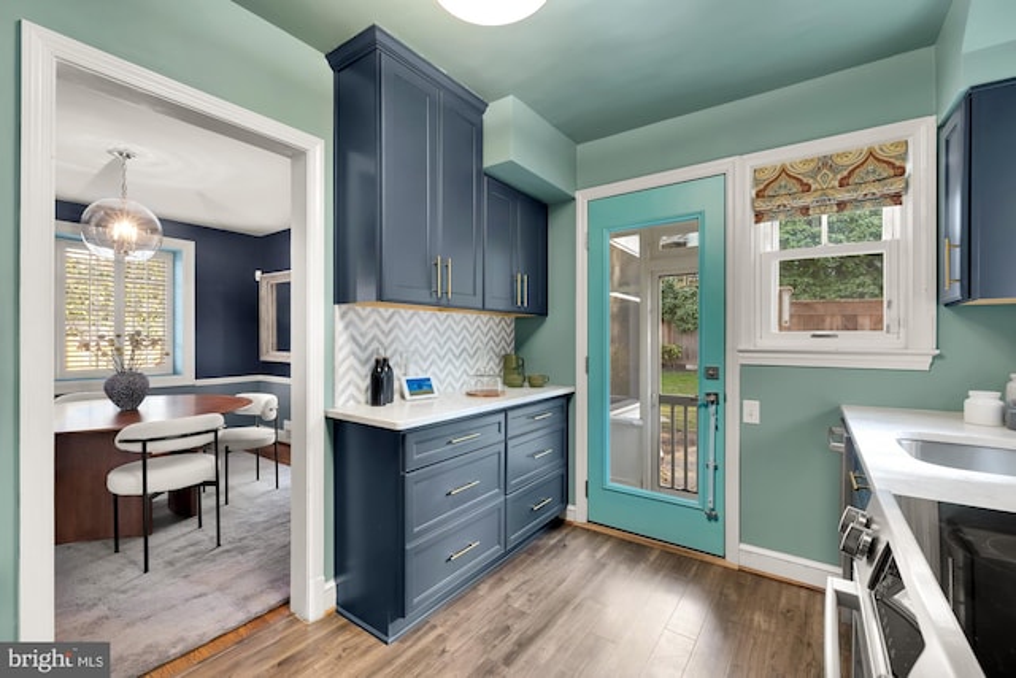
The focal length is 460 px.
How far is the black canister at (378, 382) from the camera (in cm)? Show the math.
Edges: (378, 357), (377, 406)
True span ≈ 24.6 cm
Span in pixels = √((378 - 377)² + (406 - 357)²) = 49 px
Distance from the camera = focal length · true span / span in pixels = 460 · 24.6 / 49 = 230.9 cm
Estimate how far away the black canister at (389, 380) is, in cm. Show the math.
Edges: (387, 356), (388, 404)
True span ≈ 24.3 cm
Span in pixels = √((388 - 387)² + (404 - 356)²) = 48 px
Distance from the camera = focal length · true span / span in pixels = 460 · 24.3 / 48 = 232.9 cm
